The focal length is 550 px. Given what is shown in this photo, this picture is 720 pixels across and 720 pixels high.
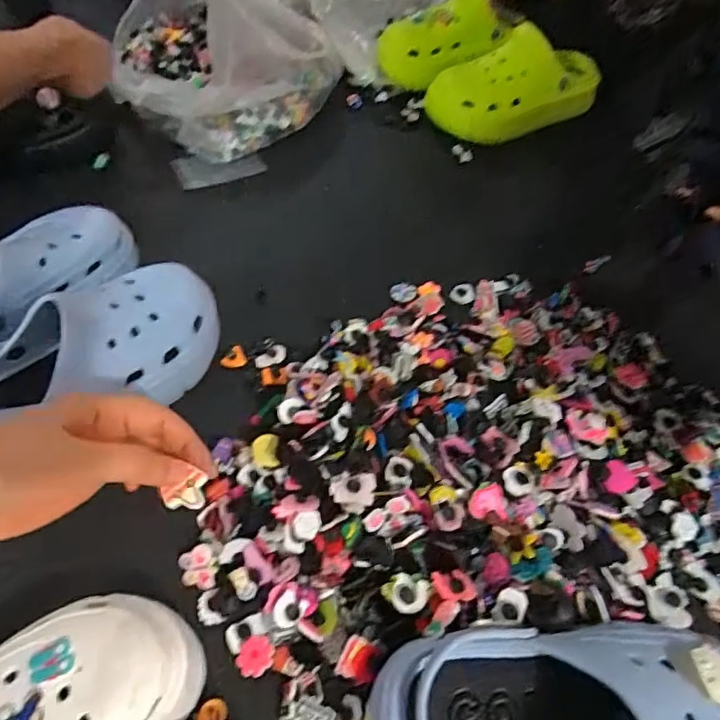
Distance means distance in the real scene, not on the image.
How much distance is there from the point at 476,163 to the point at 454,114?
0.245 feet

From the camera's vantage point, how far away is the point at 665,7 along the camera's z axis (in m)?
0.71

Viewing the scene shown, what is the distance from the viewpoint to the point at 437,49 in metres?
0.80

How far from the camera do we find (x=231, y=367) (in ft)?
1.83

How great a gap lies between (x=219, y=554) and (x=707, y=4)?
2.757ft

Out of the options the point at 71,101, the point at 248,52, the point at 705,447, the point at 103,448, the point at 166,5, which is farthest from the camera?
the point at 166,5

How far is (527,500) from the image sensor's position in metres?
0.43

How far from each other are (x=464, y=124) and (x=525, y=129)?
0.284 feet

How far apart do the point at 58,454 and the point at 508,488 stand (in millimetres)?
322

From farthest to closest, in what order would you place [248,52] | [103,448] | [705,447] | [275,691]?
1. [248,52]
2. [705,447]
3. [275,691]
4. [103,448]

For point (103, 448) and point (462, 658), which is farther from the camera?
point (462, 658)

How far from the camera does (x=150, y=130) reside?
730 mm

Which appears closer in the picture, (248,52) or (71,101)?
(71,101)

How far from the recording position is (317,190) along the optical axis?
0.73m

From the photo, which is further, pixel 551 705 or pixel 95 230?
pixel 95 230

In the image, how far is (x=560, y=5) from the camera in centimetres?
77.6

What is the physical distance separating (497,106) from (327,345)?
43.5 cm

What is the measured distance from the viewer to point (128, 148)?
2.381ft

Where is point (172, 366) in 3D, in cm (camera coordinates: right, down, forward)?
(-17.0, 0.6, 49.8)

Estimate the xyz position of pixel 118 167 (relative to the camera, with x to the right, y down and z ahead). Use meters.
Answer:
(-0.321, -0.256, 0.728)

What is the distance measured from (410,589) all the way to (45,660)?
236 mm

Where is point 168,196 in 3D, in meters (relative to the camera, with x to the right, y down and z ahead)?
(-0.254, -0.216, 0.725)

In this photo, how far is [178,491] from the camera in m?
0.29
